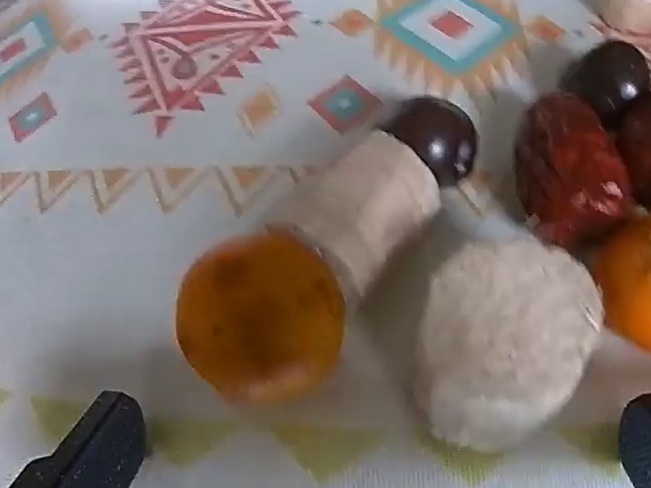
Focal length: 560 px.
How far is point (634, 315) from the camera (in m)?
0.11
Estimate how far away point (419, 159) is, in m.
0.13
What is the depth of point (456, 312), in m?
0.09
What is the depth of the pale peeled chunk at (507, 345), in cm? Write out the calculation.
Real size ≈ 2.9 cm
Opposite edges: (420, 324), (584, 365)
Apparent size = √((584 - 420)² + (365 - 324)²) = 169 px
Depth = focal length · real size / apparent size = 560 · 2.9 / 169 = 9.6 cm
